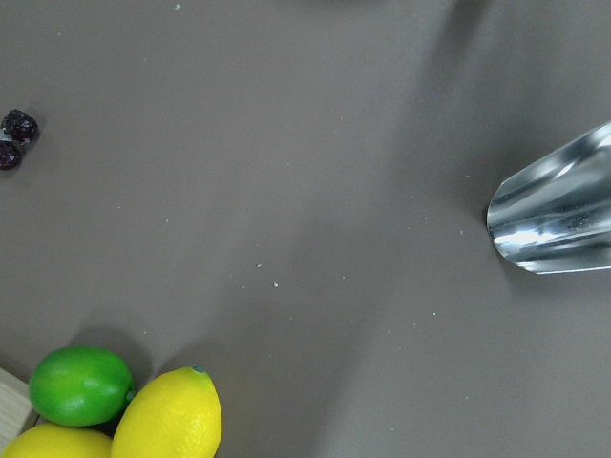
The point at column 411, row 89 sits 341mm from the camera.
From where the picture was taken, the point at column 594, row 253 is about 299mm away.
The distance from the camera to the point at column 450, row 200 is 328mm.
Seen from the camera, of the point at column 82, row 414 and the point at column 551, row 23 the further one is the point at column 551, row 23.
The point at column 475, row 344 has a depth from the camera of 314mm.
